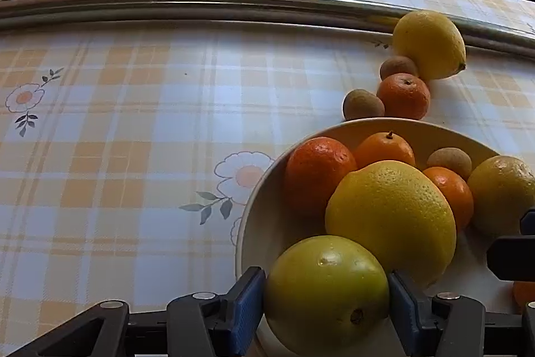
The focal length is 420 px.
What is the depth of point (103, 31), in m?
0.302
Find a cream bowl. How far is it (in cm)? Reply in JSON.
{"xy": [248, 224], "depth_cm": 18.7}
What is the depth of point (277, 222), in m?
0.203
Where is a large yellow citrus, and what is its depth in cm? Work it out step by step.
Position in the image: (391, 218)
Opposite edges: (341, 181), (454, 254)
Size in pixels = √((454 - 341)² + (254 - 181)²) = 135 px
True size ≈ 6.0 cm
Distance from the camera = focal length · true size / size in pixels = 420 · 6.0 / 135 = 18.7 cm
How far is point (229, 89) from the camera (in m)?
0.284
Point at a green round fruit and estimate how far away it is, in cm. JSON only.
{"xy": [327, 293], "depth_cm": 12.7}
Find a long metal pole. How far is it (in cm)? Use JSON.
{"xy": [164, 2], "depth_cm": 31.0}
